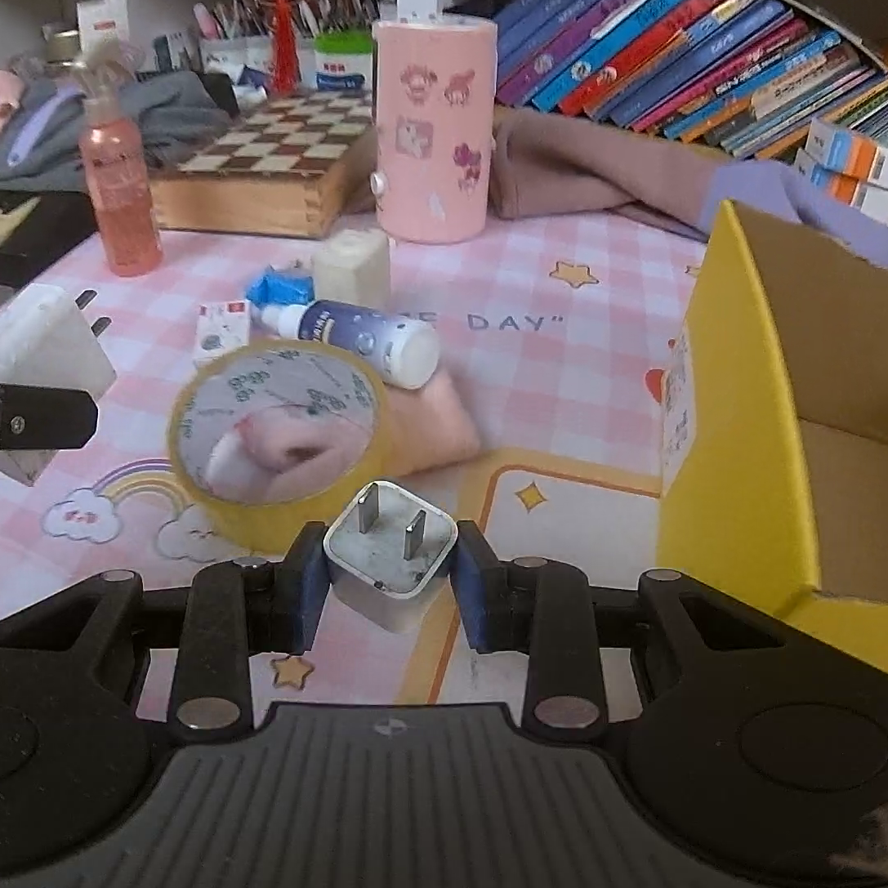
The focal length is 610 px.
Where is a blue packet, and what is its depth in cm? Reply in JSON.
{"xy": [280, 288], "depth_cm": 36.8}
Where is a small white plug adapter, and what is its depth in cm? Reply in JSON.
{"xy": [391, 558], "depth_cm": 12.9}
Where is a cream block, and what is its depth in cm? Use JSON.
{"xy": [354, 264], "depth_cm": 32.9}
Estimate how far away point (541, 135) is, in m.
0.507
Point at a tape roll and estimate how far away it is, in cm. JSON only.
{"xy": [276, 436], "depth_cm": 27.7}
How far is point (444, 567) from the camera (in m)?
0.127
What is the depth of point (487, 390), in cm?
33.0
